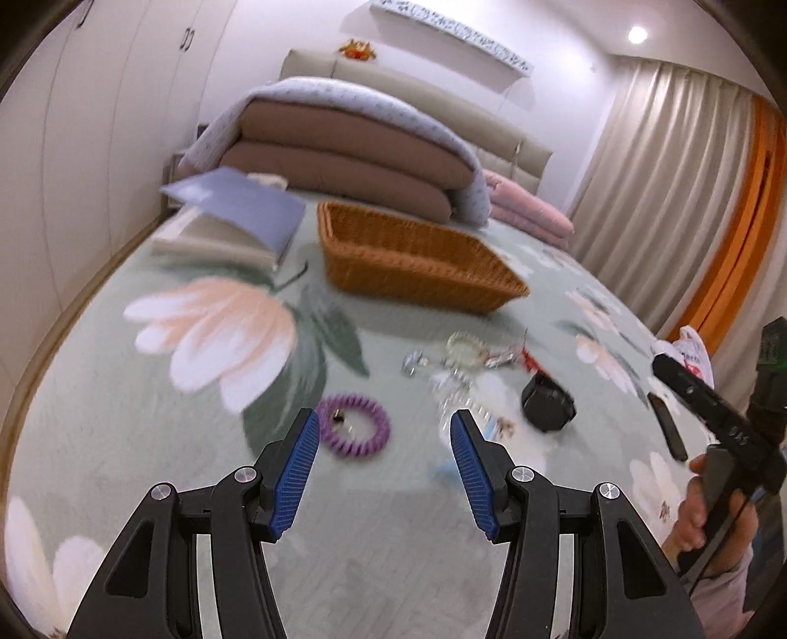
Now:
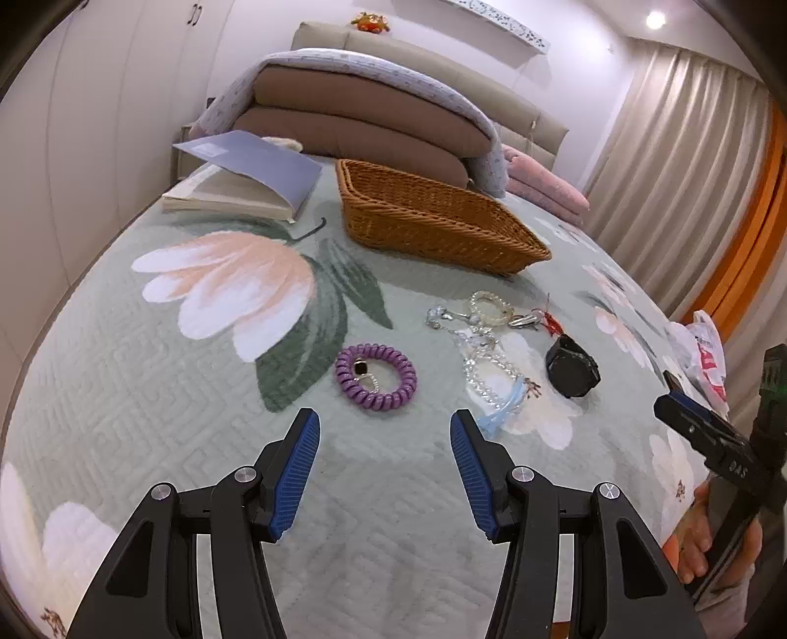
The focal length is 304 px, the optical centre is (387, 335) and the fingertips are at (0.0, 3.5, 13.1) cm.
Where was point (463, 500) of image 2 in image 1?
[436, 537]
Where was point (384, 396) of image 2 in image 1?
[360, 445]
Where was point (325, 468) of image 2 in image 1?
[307, 509]
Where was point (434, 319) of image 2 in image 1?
[410, 366]
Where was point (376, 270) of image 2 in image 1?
[355, 317]
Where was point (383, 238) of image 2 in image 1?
[363, 282]
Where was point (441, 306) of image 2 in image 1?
[417, 352]
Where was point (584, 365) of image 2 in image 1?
[559, 403]
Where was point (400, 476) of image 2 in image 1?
[377, 517]
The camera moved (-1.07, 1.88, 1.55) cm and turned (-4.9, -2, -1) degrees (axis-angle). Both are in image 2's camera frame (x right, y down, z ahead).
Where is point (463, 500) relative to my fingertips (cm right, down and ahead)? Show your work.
Match in image 1: (436, 537)
Lens distortion: too large to triangulate
Depth ≈ 15.4 cm
Right of the camera ≈ 4.4 cm
Down from the camera ≈ 9.6 cm
Offset = (right, down, depth) - fingertips = (4.4, 9.6, 15.4) - (0.0, 3.5, 13.1) = (4.4, 6.1, 2.3) cm
Is that point where the fingertips would close? no
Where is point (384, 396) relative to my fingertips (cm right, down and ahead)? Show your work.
Match in image 1: (360, 445)
Lens distortion: too large to triangulate
Depth ≈ 18.4 cm
Right of the camera = (x - centre x) * depth / focal length = (384 - 387) * 18.4 / 304 = -0.2 cm
Down from the camera = (y - centre y) * depth / focal length = (396 - 335) * 18.4 / 304 = 3.7 cm
Offset = (right, down, depth) - fingertips = (-0.2, 3.7, 18.4) - (0.0, 3.5, 13.1) = (-0.2, 0.2, 5.3) cm
Is that point where the fingertips would close? no
